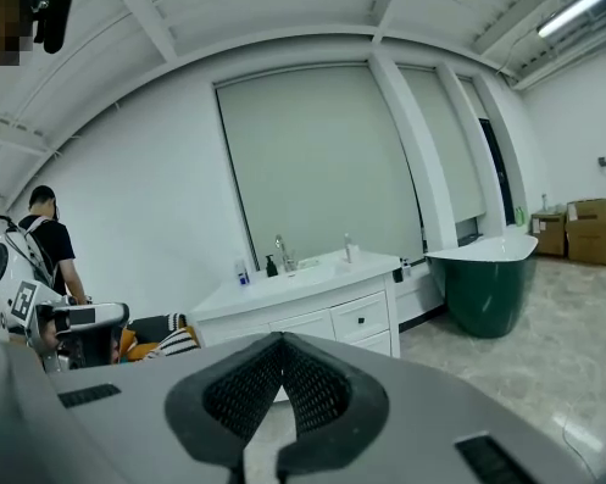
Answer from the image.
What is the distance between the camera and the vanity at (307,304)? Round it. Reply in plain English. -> In camera coordinates, the vanity at (307,304) has a depth of 81 cm.
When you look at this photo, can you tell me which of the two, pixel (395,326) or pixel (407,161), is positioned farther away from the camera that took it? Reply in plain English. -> Of pixel (395,326) and pixel (407,161), the camera is farther from pixel (407,161).
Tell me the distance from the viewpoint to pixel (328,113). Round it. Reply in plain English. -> The estimated depth of pixel (328,113) from the camera is 142 cm.
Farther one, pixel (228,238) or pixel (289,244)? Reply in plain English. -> In terms of distance to the camera, between pixel (228,238) and pixel (289,244) the larger belongs to pixel (289,244).
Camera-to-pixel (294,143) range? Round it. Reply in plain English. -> The camera sees pixel (294,143) at a depth of 140 cm.
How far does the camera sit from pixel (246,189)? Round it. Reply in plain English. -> In this image, the depth of pixel (246,189) is roughly 138 cm.
